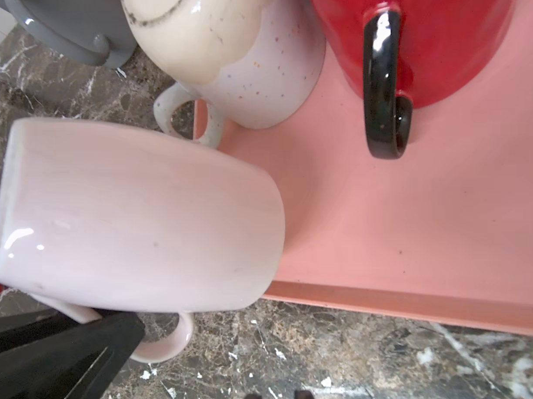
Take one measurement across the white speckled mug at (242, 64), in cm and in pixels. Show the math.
Actual span ≈ 10.0 cm
Edges: (157, 64), (321, 64)
Span in the image = 321 − 157 = 164 px
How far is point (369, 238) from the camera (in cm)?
17.5
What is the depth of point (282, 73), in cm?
17.1
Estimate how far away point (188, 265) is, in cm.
11.6
